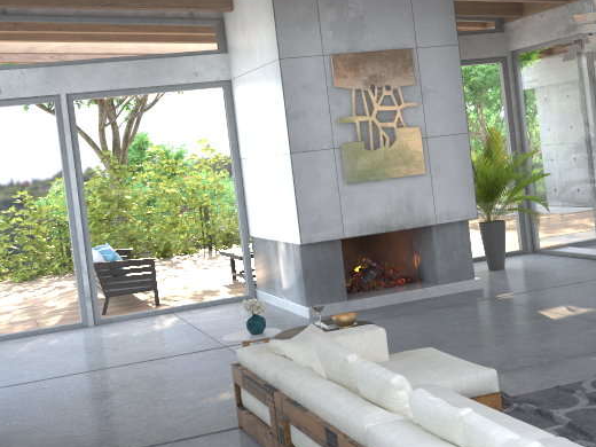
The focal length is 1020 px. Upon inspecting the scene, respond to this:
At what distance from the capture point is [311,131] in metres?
10.4

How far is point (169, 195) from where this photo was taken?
12206 mm

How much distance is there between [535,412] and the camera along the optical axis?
6.03 metres

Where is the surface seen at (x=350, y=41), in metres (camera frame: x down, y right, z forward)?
(-1.90, 0.55, 10.54)

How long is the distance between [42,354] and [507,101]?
6.82 m

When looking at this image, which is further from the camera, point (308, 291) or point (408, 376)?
point (308, 291)

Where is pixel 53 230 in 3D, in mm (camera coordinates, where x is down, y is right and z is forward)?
(78, -2782, 11833)

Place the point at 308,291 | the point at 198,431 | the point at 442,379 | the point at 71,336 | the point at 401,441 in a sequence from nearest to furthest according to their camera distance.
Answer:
the point at 401,441
the point at 442,379
the point at 198,431
the point at 308,291
the point at 71,336

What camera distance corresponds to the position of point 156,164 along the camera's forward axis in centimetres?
1215

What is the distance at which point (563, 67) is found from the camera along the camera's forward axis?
12.3m

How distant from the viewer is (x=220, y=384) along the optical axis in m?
7.97

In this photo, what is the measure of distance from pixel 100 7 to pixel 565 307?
5.99 meters

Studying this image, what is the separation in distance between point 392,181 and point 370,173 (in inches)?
11.0

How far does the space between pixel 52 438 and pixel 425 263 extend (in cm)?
539

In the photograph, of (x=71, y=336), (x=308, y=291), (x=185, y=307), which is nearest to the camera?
(x=308, y=291)

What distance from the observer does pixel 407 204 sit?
10.8 meters

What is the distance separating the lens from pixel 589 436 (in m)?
5.43

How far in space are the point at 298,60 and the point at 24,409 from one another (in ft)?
14.5

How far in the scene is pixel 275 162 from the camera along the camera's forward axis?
10.9 metres

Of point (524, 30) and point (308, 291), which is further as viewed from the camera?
point (524, 30)

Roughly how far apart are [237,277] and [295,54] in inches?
129

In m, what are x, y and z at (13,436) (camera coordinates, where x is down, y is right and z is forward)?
(1.45, -1.95, 7.20)
